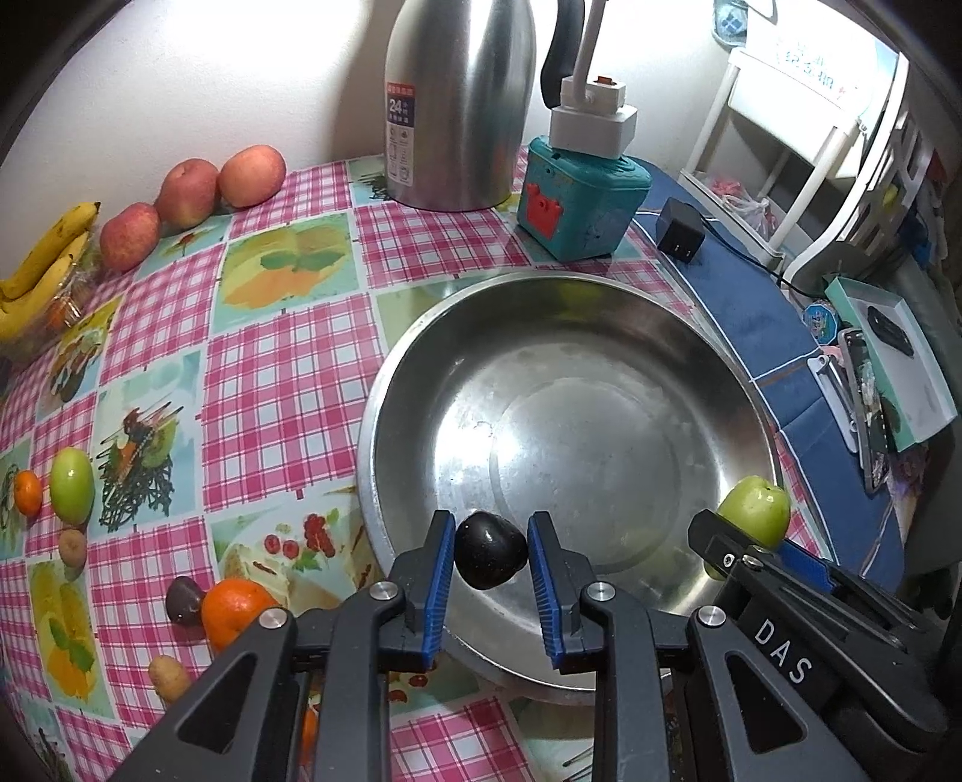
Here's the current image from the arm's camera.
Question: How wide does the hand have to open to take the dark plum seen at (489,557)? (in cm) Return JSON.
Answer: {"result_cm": 2.3}

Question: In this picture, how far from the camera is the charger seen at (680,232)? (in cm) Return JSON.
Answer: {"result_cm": 27.8}

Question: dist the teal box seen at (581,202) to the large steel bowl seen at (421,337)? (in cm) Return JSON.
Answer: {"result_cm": 15.0}

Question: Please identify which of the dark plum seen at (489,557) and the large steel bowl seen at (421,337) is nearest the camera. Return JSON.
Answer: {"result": "dark plum"}

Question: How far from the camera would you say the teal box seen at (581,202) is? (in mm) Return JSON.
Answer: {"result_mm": 215}

